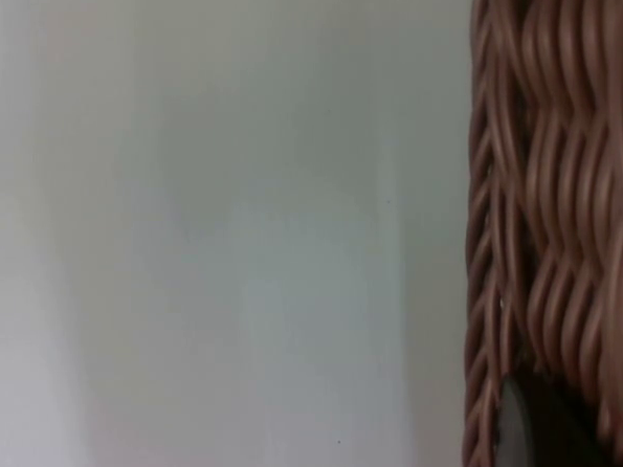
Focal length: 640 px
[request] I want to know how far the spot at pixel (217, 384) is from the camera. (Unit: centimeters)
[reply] 21 cm
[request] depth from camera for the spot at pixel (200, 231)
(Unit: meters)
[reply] 0.20 m
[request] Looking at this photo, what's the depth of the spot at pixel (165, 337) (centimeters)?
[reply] 20 cm
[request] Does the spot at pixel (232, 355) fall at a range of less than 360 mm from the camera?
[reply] yes
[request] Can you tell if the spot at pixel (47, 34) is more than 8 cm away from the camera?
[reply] yes
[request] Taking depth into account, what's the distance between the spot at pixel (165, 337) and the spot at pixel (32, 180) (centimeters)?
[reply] 6 cm
